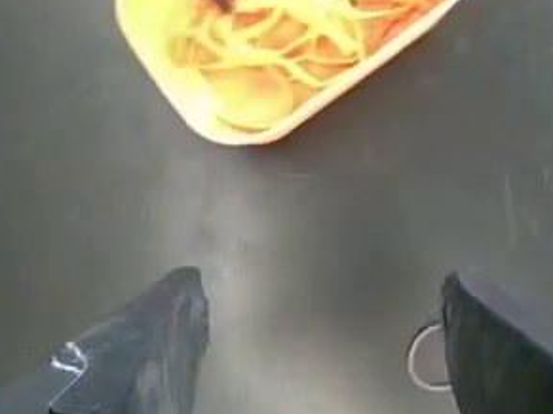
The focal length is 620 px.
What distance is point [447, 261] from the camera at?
roughly 31.3 cm
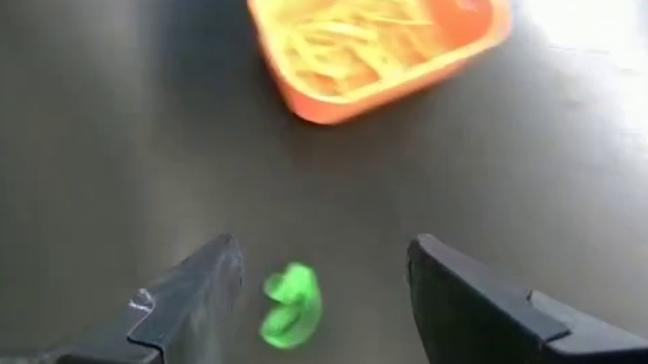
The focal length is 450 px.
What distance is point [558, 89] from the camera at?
roughly 37.4 cm
